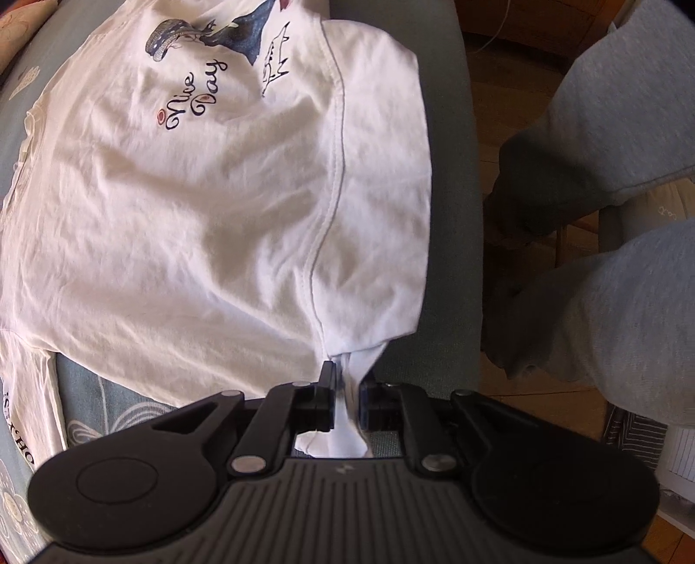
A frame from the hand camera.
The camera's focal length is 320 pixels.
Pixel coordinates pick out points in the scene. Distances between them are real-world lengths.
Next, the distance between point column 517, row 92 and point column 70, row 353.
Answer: 101.9 centimetres
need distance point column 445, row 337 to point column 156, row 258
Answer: 19.6 centimetres
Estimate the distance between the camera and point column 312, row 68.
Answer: 17.4 centimetres
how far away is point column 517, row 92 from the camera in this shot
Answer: 66.1 centimetres
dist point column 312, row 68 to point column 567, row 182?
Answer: 30.7 centimetres
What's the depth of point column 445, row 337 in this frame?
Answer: 17.8 centimetres
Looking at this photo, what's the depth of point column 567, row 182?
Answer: 29.6 centimetres
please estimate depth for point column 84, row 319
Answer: 18.5 centimetres
